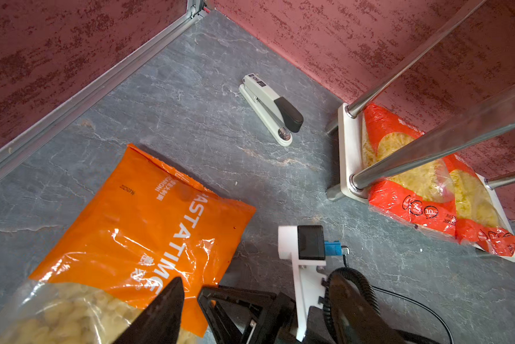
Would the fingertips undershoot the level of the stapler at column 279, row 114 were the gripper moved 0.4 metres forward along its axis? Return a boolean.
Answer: False
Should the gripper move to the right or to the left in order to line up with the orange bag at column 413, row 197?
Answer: Right.
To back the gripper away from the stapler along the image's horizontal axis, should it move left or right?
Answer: Left.
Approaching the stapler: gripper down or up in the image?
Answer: Up.
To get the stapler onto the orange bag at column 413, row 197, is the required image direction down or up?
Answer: Down.
